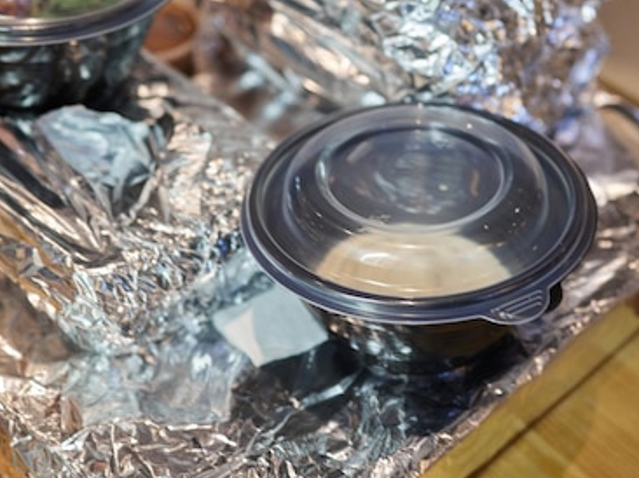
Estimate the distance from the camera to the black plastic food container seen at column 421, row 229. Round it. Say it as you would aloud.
Seventy-five centimetres.
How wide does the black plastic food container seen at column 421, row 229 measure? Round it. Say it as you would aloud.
Sixteen centimetres.
